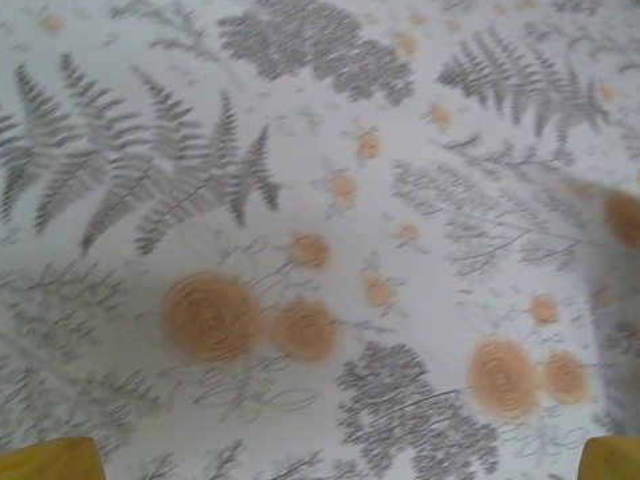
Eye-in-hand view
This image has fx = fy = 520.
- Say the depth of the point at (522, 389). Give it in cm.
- 25.7 centimeters.
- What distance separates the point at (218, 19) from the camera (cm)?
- 29.5 centimeters.
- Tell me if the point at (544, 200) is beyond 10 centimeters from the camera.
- Yes.
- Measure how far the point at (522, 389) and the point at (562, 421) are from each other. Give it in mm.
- 28 millimeters.
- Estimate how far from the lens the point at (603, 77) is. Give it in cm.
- 41.7 centimeters.
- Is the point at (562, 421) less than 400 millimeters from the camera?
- Yes.
